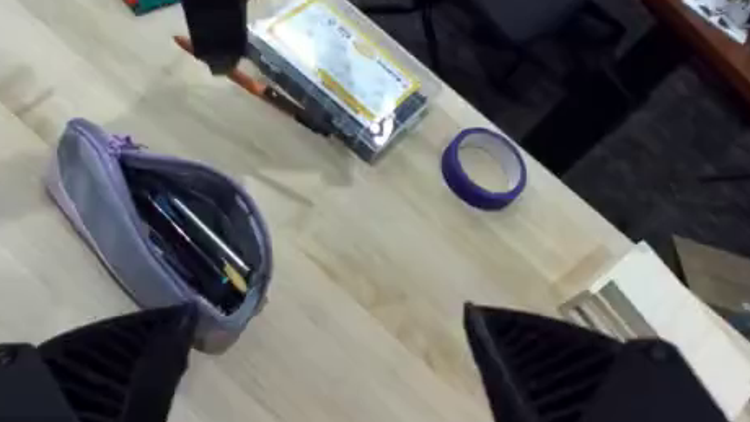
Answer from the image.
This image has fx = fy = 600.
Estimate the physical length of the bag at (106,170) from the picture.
21.0 centimetres
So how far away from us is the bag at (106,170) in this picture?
44.6 centimetres
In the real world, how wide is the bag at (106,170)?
11.5 centimetres
